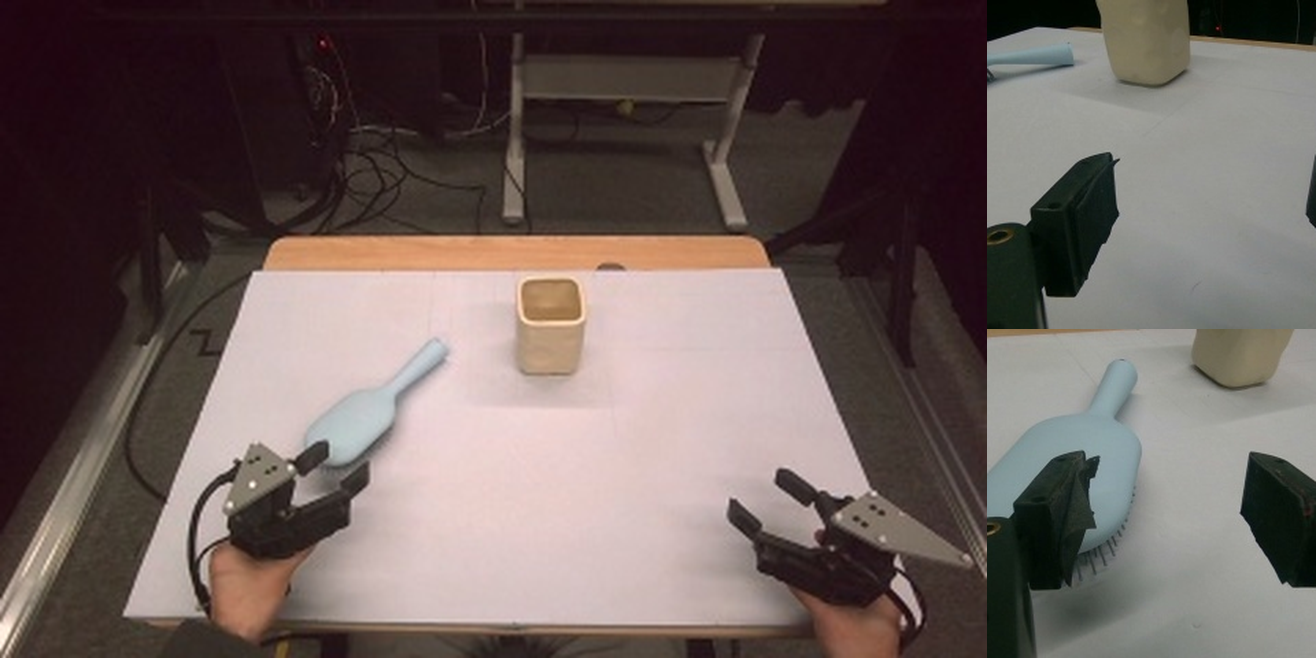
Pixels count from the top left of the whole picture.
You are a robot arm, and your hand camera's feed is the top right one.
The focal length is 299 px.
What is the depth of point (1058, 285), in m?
0.071
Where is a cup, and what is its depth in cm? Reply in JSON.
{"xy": [1146, 37], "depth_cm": 30.6}
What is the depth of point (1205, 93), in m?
0.324
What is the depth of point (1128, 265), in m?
0.158
